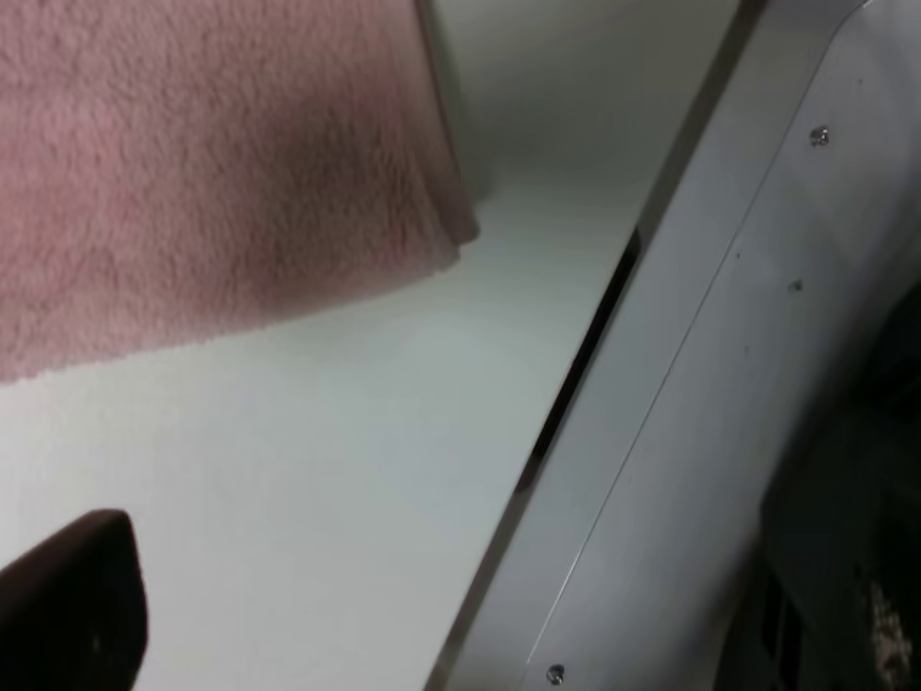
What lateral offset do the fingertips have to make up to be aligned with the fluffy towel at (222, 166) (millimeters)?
left by 54 millimeters

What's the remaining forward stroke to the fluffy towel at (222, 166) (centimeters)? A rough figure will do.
8 centimeters

